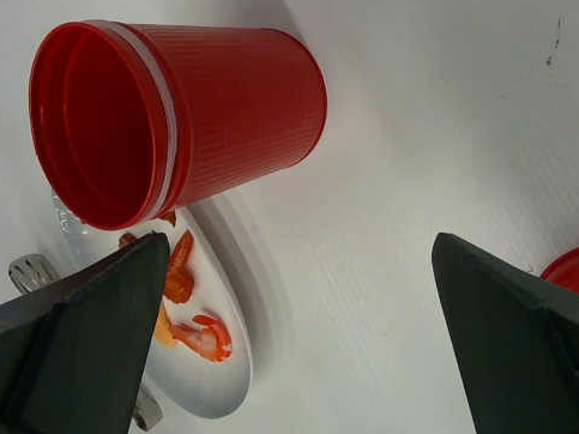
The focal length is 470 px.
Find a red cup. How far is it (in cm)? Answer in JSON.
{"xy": [154, 116], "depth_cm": 20.3}
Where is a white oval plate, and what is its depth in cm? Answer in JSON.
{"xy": [210, 389], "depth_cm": 44.8}
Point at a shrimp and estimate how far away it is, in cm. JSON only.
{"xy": [210, 343], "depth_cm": 43.7}
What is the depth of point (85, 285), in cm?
9.9
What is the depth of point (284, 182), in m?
0.36
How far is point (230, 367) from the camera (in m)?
0.43
